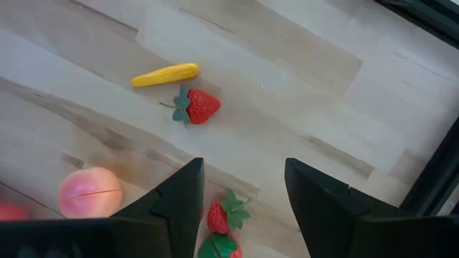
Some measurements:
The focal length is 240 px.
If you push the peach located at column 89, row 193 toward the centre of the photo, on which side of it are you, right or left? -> Left.
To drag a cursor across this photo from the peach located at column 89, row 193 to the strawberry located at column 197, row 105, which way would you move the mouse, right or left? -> Right.
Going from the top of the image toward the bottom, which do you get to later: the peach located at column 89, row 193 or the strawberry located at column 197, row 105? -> The peach.
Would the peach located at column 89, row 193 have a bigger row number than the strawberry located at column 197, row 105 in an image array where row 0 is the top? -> Yes.
